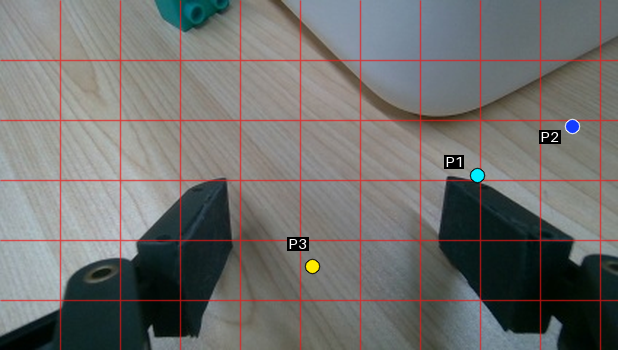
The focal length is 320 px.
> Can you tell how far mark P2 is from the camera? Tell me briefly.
The depth of mark P2 is 0.130m.
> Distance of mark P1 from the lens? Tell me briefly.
From the lens, mark P1 is about 0.118m away.
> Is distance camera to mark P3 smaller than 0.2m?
Yes
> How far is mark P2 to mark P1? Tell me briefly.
The real-world distance between mark P2 and mark P1 is approximately 0.051m.
